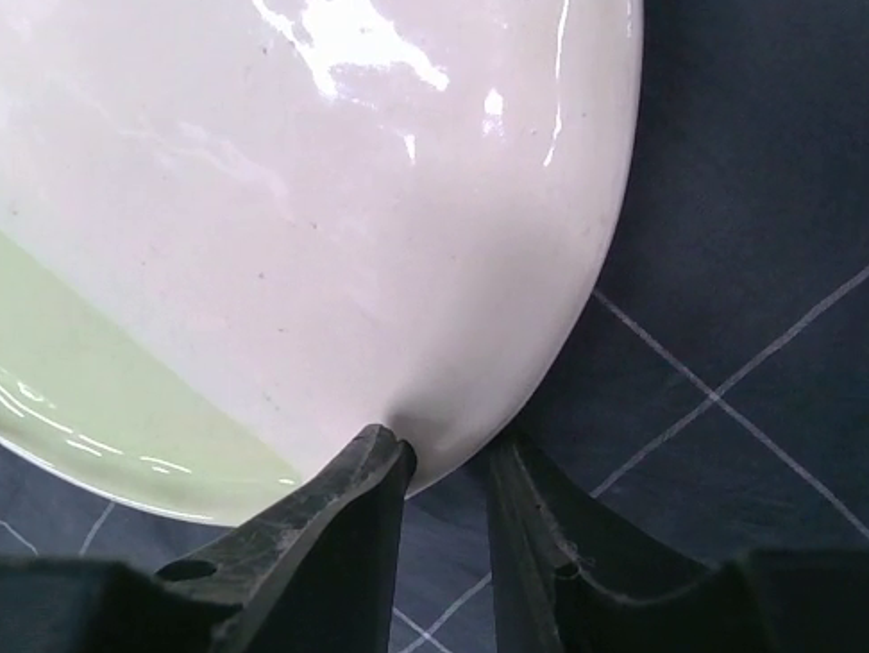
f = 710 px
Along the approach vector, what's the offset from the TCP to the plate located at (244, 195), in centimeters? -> 3.5 cm
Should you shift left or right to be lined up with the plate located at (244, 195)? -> left
